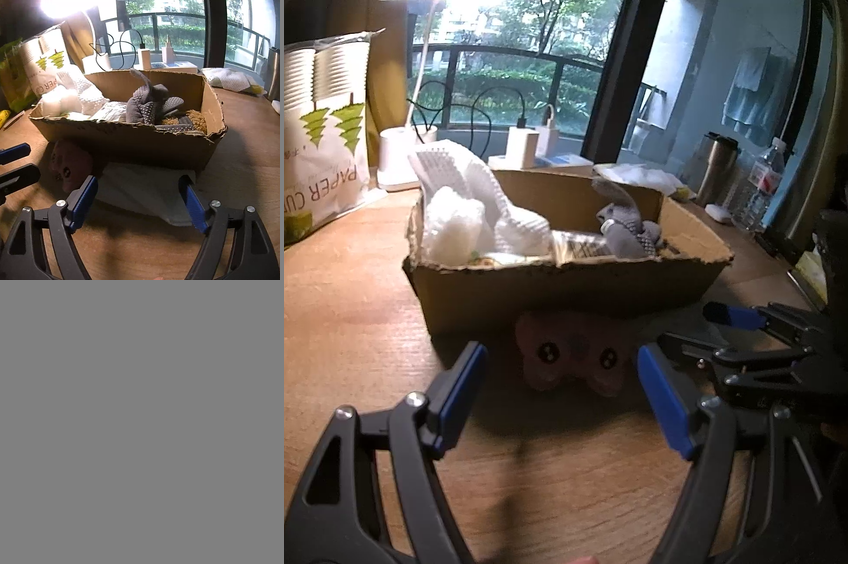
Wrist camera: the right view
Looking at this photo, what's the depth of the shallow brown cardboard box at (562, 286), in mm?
about 156 millimeters

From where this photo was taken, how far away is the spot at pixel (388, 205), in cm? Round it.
about 27 centimeters

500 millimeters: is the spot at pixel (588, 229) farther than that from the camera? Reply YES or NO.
NO

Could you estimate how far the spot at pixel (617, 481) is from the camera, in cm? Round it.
about 12 centimeters

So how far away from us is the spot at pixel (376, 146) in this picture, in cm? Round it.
about 32 centimeters

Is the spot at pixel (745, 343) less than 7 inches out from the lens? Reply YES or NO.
NO

